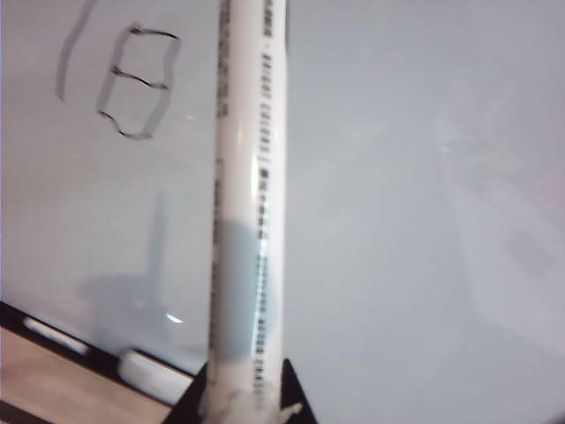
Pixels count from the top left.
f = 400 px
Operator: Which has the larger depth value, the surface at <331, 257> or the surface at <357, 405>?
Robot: the surface at <357, 405>
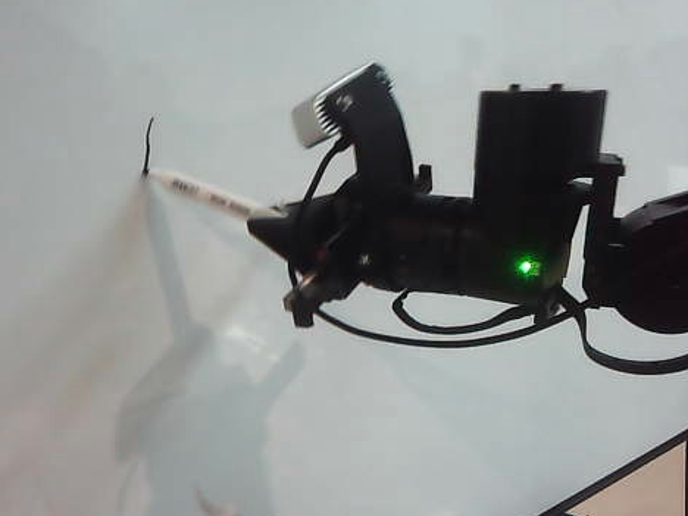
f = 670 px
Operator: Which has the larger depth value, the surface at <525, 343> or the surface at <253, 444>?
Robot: the surface at <525, 343>
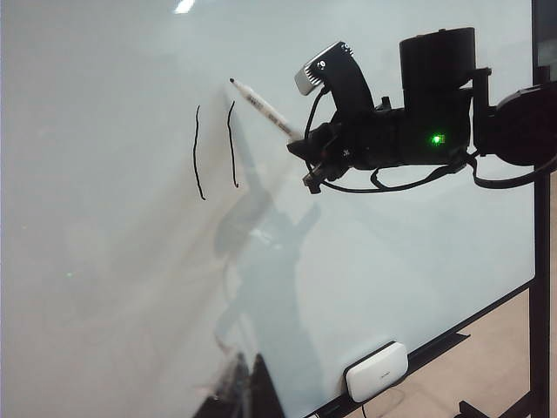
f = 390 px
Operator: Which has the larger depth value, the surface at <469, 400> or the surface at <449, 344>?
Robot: the surface at <469, 400>
